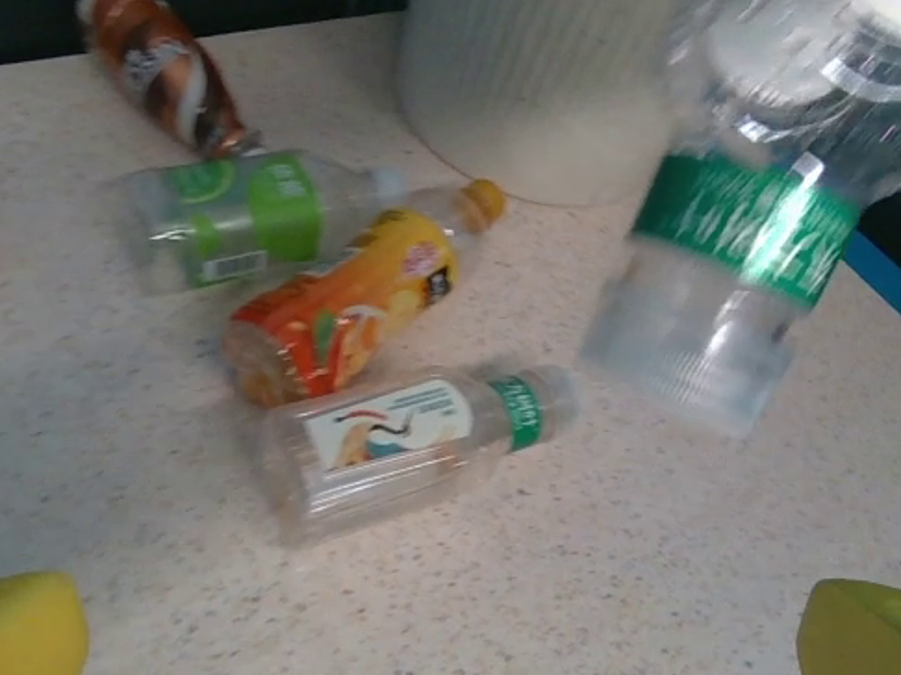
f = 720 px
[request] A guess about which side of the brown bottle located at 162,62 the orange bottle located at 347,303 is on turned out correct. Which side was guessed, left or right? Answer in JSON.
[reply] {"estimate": "right"}
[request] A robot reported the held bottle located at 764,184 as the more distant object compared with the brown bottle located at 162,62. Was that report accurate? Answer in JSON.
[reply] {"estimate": "no"}
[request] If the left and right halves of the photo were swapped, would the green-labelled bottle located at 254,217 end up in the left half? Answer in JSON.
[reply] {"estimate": "no"}
